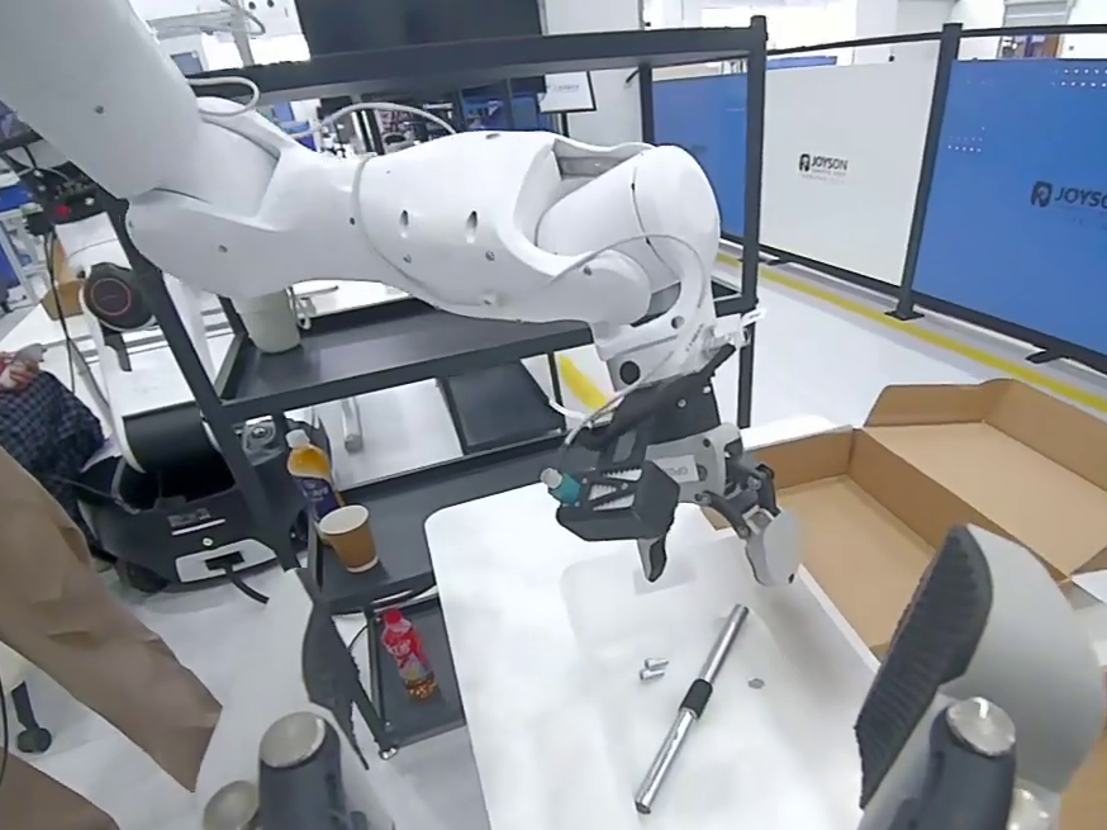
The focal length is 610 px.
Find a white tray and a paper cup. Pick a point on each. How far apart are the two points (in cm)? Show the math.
White tray: pixel (566, 804), depth ≈ 42.9 cm
Paper cup: pixel (345, 536), depth ≈ 107.5 cm
Offset in the image plane ≈ 49.3 cm
Depth offset = 107.5 - 42.9 = 64.6 cm
Straight-line distance = √(offset in the image plane² + depth offset²) = √(49.3² + 64.6²) = 81.3 cm
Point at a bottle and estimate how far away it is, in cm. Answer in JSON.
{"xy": [407, 649], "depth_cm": 117.6}
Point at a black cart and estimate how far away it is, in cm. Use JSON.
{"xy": [402, 373], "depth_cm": 89.6}
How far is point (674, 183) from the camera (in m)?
0.328
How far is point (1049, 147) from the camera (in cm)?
210.5
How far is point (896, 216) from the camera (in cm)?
281.2
